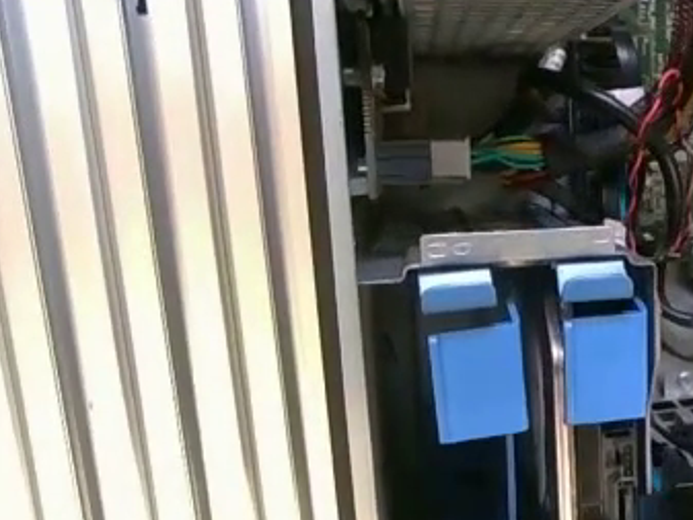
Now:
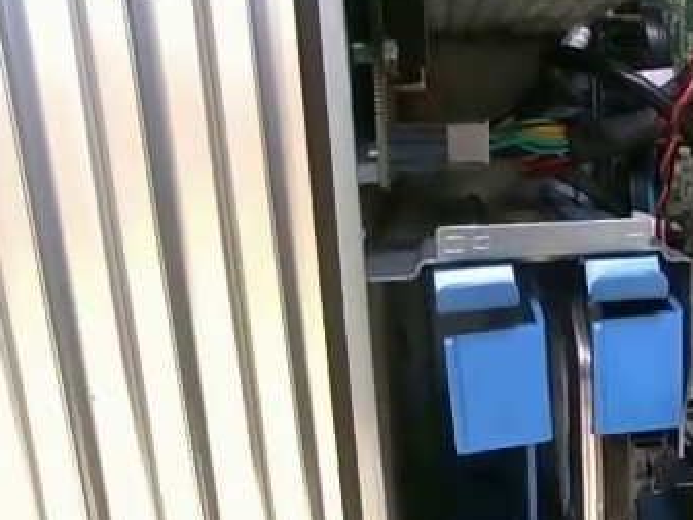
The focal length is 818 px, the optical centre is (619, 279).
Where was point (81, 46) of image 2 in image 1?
[81, 68]
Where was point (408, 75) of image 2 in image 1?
[394, 96]
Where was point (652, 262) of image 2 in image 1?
[618, 265]
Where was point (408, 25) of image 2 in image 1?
[394, 52]
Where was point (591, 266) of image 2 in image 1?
[562, 269]
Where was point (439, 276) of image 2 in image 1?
[423, 279]
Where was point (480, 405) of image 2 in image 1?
[461, 399]
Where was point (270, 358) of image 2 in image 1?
[261, 365]
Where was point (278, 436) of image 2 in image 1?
[269, 440]
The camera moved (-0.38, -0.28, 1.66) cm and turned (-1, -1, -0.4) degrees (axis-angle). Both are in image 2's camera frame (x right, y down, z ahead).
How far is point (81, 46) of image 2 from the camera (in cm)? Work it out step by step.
Match in image 1: (81, 68)
Lens distortion: too large to triangulate
Estimated depth ≈ 27.9 cm
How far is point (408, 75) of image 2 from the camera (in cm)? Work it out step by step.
Match in image 1: (394, 96)
Lens distortion: small
Corrected for the turn = (394, 96) rotated by (1, 1, 0.4) degrees = (410, 80)
Disparity in y = 80 - 75 = 5 px, too small to triangulate
Estimated depth ≈ 18.3 cm
